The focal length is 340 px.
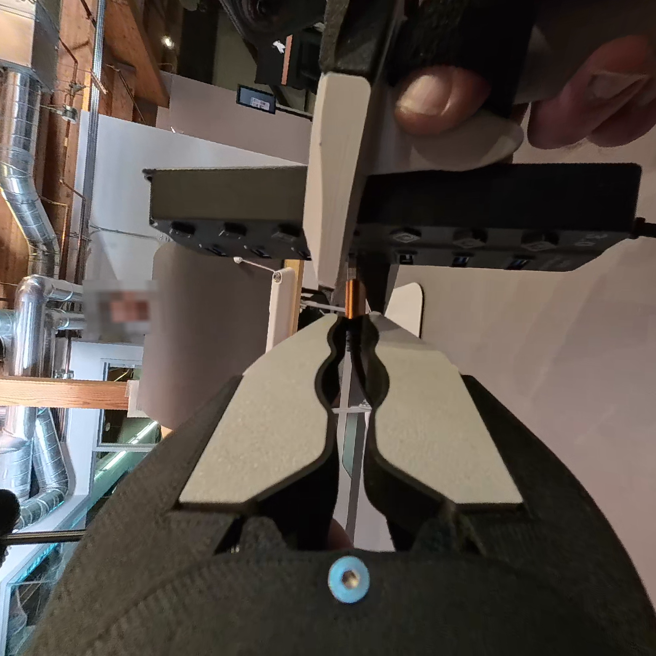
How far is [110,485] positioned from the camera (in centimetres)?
433.6

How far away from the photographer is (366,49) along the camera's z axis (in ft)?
0.305

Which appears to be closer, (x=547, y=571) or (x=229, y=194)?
(x=547, y=571)

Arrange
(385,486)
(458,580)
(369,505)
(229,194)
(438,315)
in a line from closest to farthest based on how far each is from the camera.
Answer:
(458,580) → (385,486) → (229,194) → (438,315) → (369,505)

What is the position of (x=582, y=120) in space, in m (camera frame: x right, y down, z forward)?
(0.087, -0.070, 0.113)

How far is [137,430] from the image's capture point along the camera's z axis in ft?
16.892

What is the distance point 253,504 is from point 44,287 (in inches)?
139.35

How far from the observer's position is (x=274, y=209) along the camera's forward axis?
12.3cm

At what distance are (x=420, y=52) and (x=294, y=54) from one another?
9.055ft

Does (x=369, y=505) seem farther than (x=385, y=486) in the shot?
Yes

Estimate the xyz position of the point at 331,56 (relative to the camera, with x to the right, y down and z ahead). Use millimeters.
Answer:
(2, -72, 95)

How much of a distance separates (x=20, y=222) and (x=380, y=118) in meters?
3.961

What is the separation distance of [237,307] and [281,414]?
39.9 cm

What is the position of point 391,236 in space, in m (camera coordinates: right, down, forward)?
(0.024, -0.032, 0.122)

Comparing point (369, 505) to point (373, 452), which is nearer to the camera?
point (373, 452)

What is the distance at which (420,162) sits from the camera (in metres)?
0.104

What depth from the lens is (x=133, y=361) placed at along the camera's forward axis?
386.7 centimetres

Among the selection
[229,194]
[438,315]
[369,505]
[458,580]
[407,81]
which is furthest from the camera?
[369,505]

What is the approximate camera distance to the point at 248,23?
17.3cm

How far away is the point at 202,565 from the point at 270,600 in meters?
0.012

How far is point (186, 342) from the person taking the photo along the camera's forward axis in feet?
1.710

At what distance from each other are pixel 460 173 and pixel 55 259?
13.526 feet

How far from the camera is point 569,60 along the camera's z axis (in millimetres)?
107
